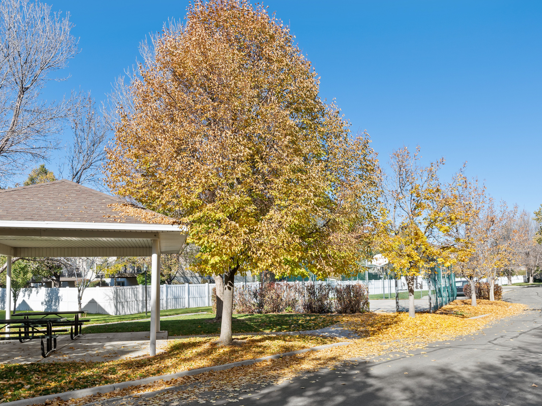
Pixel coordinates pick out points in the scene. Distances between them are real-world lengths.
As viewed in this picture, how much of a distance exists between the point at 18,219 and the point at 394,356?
9.76 meters

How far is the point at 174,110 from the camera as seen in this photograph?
516 inches

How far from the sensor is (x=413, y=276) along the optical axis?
20.0 meters

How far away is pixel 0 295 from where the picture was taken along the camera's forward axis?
40648 millimetres

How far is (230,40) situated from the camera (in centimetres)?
1470

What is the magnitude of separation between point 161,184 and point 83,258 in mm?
18369

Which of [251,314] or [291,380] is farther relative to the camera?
[251,314]

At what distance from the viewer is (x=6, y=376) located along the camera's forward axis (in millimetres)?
9184

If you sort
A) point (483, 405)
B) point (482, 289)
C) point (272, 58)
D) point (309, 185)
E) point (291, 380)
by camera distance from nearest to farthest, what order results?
point (483, 405) → point (291, 380) → point (309, 185) → point (272, 58) → point (482, 289)

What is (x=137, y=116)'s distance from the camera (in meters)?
13.6

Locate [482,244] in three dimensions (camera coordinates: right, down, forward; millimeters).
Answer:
(13171, 2600, 27048)

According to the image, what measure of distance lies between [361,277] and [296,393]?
5444 cm

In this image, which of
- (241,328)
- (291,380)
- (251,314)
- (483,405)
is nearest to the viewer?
(483,405)

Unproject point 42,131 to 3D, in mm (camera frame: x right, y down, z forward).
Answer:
(-10125, -3187, 20580)

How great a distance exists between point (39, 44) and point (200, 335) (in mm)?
14368

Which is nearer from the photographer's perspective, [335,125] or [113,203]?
[113,203]

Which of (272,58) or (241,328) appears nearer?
(272,58)

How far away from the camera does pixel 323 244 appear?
13160 mm

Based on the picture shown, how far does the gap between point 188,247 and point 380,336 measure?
2222 centimetres

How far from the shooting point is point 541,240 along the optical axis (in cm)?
7061

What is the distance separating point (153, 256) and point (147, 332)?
5670 mm

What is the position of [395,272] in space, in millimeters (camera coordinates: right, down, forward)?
(5668, 3172, 20000)

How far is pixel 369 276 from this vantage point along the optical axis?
61424 mm
